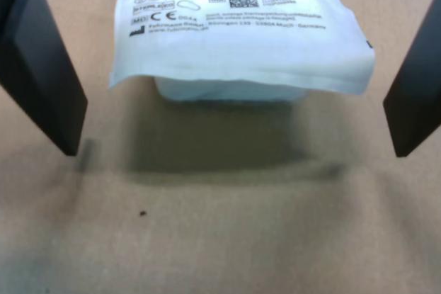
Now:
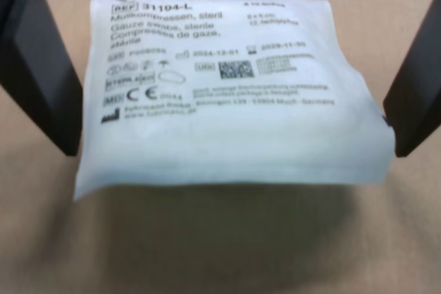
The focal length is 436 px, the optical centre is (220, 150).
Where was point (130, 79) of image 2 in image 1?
[154, 6]
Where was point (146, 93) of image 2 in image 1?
[166, 15]
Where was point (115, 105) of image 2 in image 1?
[140, 24]
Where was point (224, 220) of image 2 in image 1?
[229, 134]
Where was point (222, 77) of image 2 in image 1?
[231, 6]
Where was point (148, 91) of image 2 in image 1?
[168, 14]
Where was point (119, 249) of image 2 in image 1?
[139, 149]
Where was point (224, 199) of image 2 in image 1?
[230, 119]
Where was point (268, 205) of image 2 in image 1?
[268, 126]
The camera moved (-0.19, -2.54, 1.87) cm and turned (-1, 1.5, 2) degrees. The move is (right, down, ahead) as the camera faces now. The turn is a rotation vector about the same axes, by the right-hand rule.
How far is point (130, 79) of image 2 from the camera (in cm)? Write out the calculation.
Same point in image 1: (154, 6)
Lens distortion: small
Corrected for the turn = (154, 6) rotated by (1, -1.5, -2) degrees = (137, -1)
Parallax in y = -1 - 79 = -80 px
Pixels from centre = -1 - 150 = -151 px
Depth = (focal length * move down - pixels from centre * move ahead) / parallax = (436 * (-2.54) - (-151) * 1.87) / (-80) = (-1107.44 - (-282.37)) / (-80) = -825.07 / (-80) = 10.3 cm
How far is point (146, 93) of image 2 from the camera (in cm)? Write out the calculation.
Same point in image 1: (166, 15)
Lens distortion: small
Corrected for the turn = (166, 15) rotated by (1, -1.5, -2) degrees = (149, 8)
Parallax in y = 8 - 93 = -85 px
Pixels from centre = 8 - 150 = -142 px
Depth = (focal length * move down - pixels from centre * move ahead) / parallax = (436 * (-2.54) - (-142) * 1.87) / (-85) = (-1107.44 - (-265.54)) / (-85) = -841.9 / (-85) = 9.9 cm
